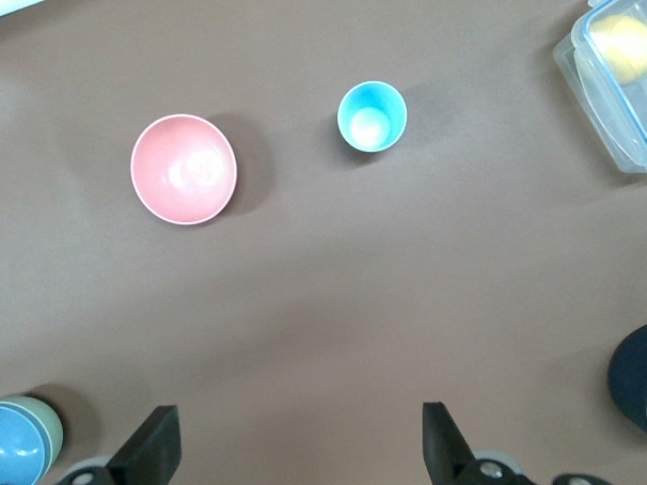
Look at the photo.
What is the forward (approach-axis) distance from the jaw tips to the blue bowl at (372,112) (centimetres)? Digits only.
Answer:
38.9
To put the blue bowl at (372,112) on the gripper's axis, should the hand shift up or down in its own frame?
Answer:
up
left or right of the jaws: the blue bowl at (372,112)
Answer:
right
